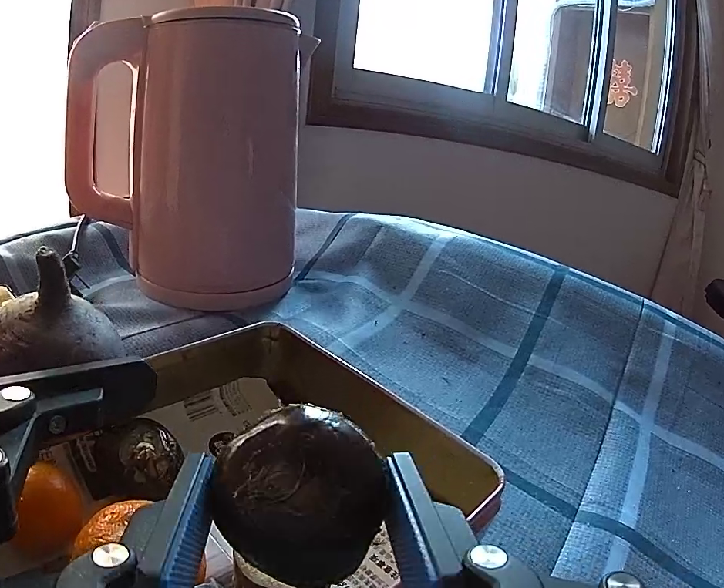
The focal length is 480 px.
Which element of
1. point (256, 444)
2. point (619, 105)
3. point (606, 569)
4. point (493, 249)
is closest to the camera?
point (256, 444)

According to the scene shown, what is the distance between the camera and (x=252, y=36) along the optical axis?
0.290 metres

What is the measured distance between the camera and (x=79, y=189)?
316mm

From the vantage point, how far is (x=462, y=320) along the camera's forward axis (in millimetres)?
347

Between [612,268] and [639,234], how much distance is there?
0.225 metres

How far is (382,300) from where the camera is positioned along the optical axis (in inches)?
14.69

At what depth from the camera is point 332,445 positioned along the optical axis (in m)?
0.104

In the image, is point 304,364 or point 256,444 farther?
point 304,364

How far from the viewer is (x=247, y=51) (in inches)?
11.57

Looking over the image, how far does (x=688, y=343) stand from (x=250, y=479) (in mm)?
349

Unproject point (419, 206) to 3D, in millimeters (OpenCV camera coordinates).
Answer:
(164, -243, 1305)

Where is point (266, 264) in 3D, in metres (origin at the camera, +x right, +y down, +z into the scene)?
(-0.074, -0.023, 0.364)

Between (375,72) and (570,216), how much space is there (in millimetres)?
901

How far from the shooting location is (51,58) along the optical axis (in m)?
0.846

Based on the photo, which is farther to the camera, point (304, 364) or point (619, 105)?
point (619, 105)

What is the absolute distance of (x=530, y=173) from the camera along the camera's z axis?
4.723 feet

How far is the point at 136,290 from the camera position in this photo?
0.358m

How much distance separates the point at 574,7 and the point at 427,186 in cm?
100.0

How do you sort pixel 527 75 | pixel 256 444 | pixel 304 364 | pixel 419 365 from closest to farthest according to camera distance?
pixel 256 444 < pixel 304 364 < pixel 419 365 < pixel 527 75

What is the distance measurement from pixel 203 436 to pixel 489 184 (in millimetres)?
1319

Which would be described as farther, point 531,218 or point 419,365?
point 531,218

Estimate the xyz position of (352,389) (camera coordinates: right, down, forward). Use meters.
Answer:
(-0.004, 0.044, 0.218)

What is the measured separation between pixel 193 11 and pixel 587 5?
1763 mm
